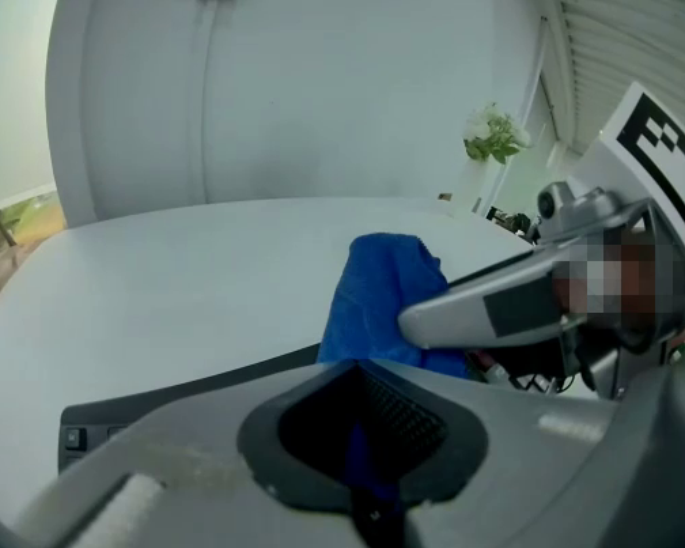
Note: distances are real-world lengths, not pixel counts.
Tell me how far it is between the spot at column 426, row 336 and the spot at column 386, row 163. Tell me briefly. Answer: About 73.8 cm.
Tell me how far it is between the spot at column 506, row 313 and the spot at column 378, row 99. Tell me briefly. Answer: About 71.2 cm.
Tell me how far it is between the spot at column 491, row 335 and the spot at column 343, row 135. Tell me briefly. Answer: About 64.2 cm.
Distance of the spot at column 426, row 336 from the lens? Tell me briefly. Answer: That's 9.3 cm.
camera to the spot at column 378, row 99 distance pls
Tell me briefly. Answer: It's 50.4 cm away.
Estimate depth: the spot at column 310, row 322. Tell me briefly. Answer: Estimated at 18.6 cm.
Of the spot at column 491, row 335 and the spot at column 343, row 135, which one is farther from the camera? Tell me briefly. Answer: The spot at column 343, row 135.
